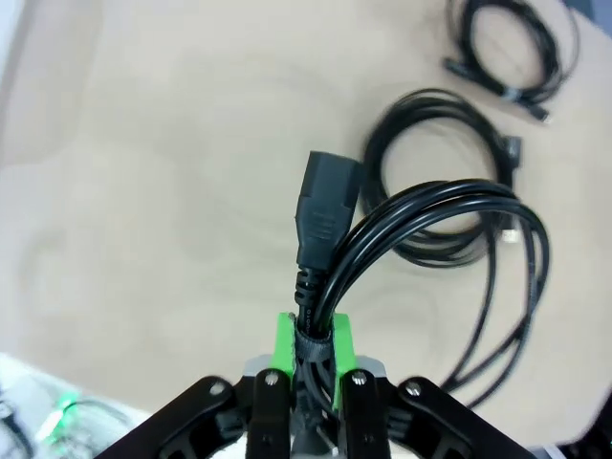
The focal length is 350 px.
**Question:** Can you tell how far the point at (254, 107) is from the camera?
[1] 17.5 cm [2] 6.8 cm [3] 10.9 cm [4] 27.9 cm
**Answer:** [4] 27.9 cm

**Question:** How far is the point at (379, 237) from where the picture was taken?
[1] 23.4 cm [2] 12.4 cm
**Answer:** [2] 12.4 cm

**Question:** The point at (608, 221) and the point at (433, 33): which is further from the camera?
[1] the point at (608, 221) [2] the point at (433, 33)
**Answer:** [1] the point at (608, 221)

